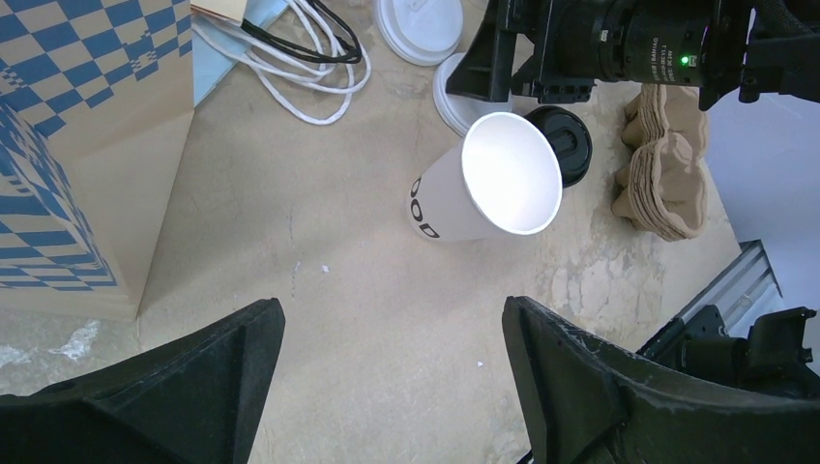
Where along the depth axis is the black lid near (559, 125), counting from the camera (centimetres)? Roughly is fine. Answer in a sentence.
Relative to the camera, the black lid near (559, 125) sits at a depth of 42 centimetres.
I'm curious how wide the white paper cup near (485, 193) is. Measure in centimetres. Roughly is fine. Answer in a sentence.
The span of the white paper cup near (485, 193) from edge to edge is 11 centimetres.
Can you tell me whether the brown cup carrier or the white lid near (420, 23) is closer to the camera? Answer in a sentence.
When the brown cup carrier and the white lid near (420, 23) are compared by distance to the camera, the closer is the white lid.
Along the viewing direction, how far away is the white paper cup near (485, 193) (centimetres)? Roughly is fine. Answer in a sentence.
Seen from the camera, the white paper cup near (485, 193) lies at a depth of 28 centimetres.
what's the real distance the brown cup carrier near (650, 179) to the black lid near (559, 125)
Measure in centimetres. Roughly is fine. Answer in a sentence.
From the brown cup carrier near (650, 179) to the black lid near (559, 125) it is 12 centimetres.
